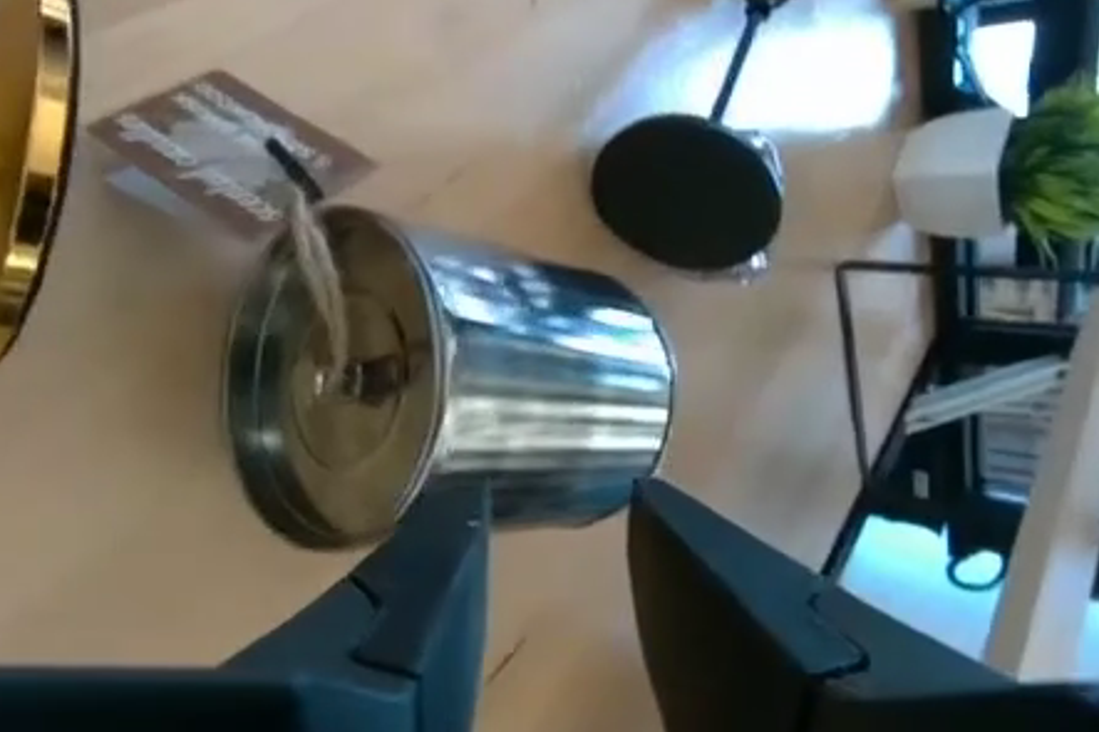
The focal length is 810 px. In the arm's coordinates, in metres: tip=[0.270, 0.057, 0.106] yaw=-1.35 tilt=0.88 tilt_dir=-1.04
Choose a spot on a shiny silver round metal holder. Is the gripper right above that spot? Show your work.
Shiny silver round metal holder: pixel (435, 383)
Spot straight below the gripper: (141, 418)
Offset right in the picture: about 0.022 m
Offset up in the picture: about 0.011 m
Picture right, in the arm's axes = (cos(yaw), sin(yaw)) = (cos(-1.35), sin(-1.35)) = (0.219, -0.976)
Picture up, in the arm's axes = (-sin(yaw), cos(yaw)) = (0.976, 0.219)
Move = offset right * picture right + offset up * picture up = 0.022 * (0.219, -0.976) + 0.011 * (0.976, 0.219) = (0.016, -0.019) m
New position = tip + move = (0.270, 0.057) + (0.016, -0.019) = (0.286, 0.038) m
Length of the move = sqrt(0.016^2 + (-0.019)^2) = 0.025 m
Lined up (within 0.02 m)? 0.025 >= 0.02, so no
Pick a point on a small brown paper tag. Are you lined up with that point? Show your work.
Small brown paper tag: pixel (209, 140)
Spot straight below the gripper: (141, 418)
Offset right in the picture: about 0.019 m
Offset up in the picture: about 0.065 m
Picture right, in the arm's axes = (cos(yaw), sin(yaw)) = (cos(-1.35), sin(-1.35)) = (0.219, -0.976)
Picture up, in the arm's axes = (-sin(yaw), cos(yaw)) = (0.976, 0.219)
Move = offset right * picture right + offset up * picture up = 0.019 * (0.219, -0.976) + 0.065 * (0.976, 0.219) = (0.068, -0.004) m
New position = tip + move = (0.270, 0.057) + (0.068, -0.004) = (0.338, 0.053) m
Length of the move = sqrt(0.068^2 + (-0.004)^2) = 0.068 m
Lined up (within 0.02 m)? 0.068 >= 0.02, so no
